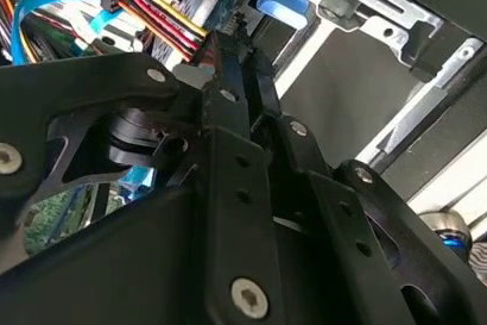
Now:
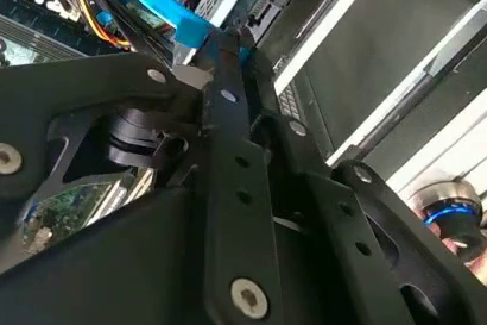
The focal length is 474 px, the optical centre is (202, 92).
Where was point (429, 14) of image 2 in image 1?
[390, 74]
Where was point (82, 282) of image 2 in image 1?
on the gripper
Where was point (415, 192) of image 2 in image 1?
hidden
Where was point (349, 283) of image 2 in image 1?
on the gripper
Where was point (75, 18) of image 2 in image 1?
hidden
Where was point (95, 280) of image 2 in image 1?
on the gripper
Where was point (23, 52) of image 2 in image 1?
out of view
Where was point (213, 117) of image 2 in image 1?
on the gripper
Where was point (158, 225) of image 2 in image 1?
on the gripper
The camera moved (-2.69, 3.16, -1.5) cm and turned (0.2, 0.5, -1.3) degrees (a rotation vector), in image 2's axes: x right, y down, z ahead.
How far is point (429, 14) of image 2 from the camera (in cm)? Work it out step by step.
Match in image 1: (390, 74)
Lens distortion: small
With the camera's turn undone = (390, 74) rotated by (-0.2, -0.5, 1.3) degrees = (386, 80)
Parallax in y = 80 - 14 = 66 px
Pixels from centre = 80 - 92 = -12 px
Depth = (focal length · move down - pixels from centre · move ahead) / parallax = (474 · 3.16 - (-12) · (-1.5)) / 66 = (1497.84 - 18) / 66 = 1479.84 / 66 = 22.4 cm
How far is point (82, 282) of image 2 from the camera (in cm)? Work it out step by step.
Match in image 1: it moves with the camera, so can't triangulate
Depth by eye ≈ 6.2 cm
